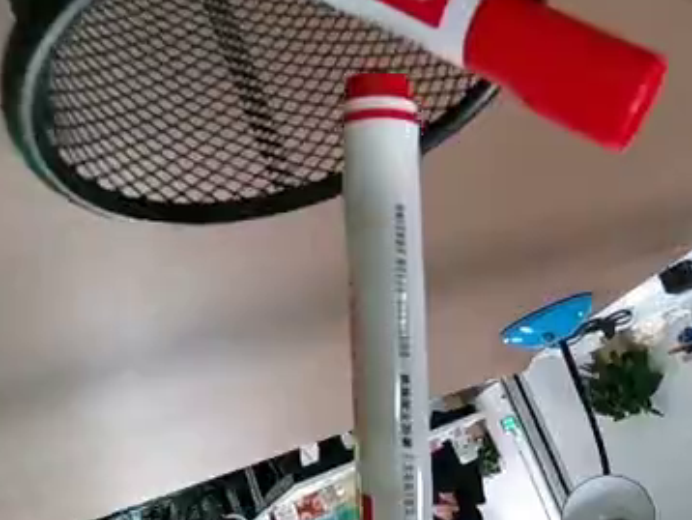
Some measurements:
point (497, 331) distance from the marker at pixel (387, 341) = 35 in
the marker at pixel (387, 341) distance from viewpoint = 5 in
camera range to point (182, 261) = 17 in
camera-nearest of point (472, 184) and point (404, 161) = point (404, 161)
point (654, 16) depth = 14 in
